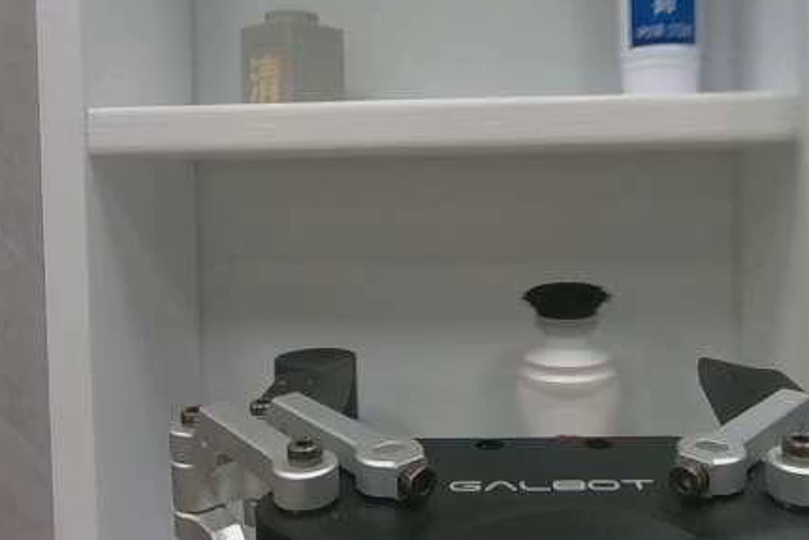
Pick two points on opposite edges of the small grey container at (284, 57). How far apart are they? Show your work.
True size ≈ 4.3 cm
Endpoints: (241, 57), (343, 57)
Size in pixels = 343 - 241 = 102 px
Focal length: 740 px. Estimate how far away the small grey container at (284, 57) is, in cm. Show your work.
Depth = focal length * true size / size in pixels = 740 * 4.3 / 102 = 31.2 cm
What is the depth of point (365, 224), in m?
0.368
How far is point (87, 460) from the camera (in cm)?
28.1
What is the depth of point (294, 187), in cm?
37.0
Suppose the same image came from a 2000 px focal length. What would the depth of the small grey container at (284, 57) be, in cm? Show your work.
Depth = focal length * true size / size in pixels = 2000 * 4.3 / 102 = 84.3 cm
